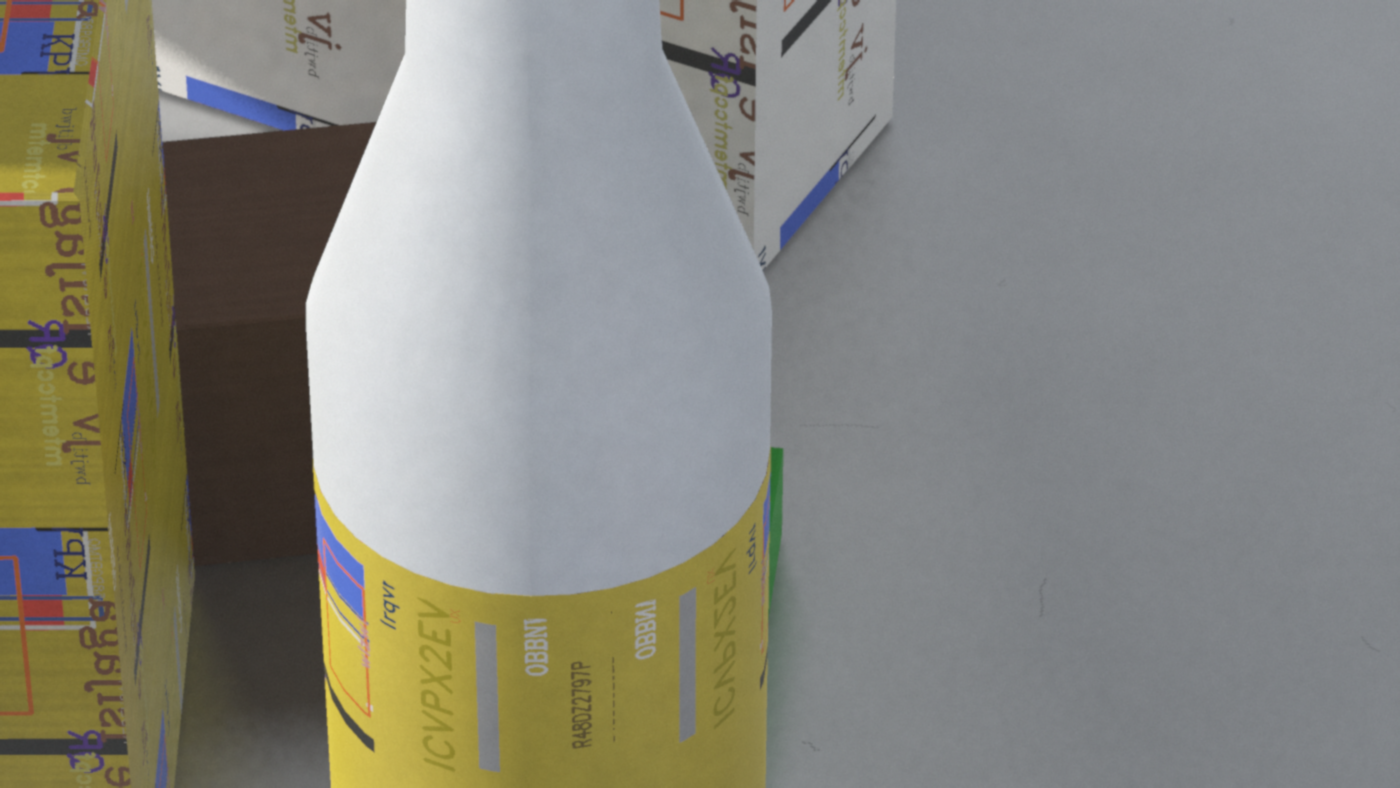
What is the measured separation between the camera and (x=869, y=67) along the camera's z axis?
36.83 inches

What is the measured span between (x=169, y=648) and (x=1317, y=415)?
20.2cm

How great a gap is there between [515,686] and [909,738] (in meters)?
0.150

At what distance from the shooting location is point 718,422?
26.63 inches

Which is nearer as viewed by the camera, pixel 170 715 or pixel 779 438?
pixel 170 715

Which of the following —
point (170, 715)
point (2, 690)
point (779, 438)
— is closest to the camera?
point (2, 690)

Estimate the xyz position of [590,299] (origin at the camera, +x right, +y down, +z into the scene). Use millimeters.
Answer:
(-14, -12, 660)

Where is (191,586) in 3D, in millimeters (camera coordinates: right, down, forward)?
(-81, 31, 850)

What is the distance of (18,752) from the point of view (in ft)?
2.449

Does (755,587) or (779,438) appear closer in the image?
(755,587)

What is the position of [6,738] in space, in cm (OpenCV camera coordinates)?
(-9.7, 4.8, 74.5)

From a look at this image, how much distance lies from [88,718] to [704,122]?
0.660 ft

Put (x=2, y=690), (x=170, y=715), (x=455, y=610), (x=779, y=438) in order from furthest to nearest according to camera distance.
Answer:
(x=779, y=438) > (x=170, y=715) > (x=2, y=690) > (x=455, y=610)

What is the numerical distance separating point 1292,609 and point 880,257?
111 millimetres

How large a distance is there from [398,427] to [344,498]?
22mm

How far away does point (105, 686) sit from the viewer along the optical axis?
73.9cm

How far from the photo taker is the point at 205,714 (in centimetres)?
83.2

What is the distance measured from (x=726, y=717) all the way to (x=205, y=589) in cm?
16.7

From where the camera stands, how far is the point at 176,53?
3.122 ft

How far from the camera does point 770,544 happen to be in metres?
0.841

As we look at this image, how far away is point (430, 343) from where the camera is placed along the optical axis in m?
0.664

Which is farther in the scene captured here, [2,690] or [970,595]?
[970,595]

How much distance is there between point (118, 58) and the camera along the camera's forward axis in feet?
2.416
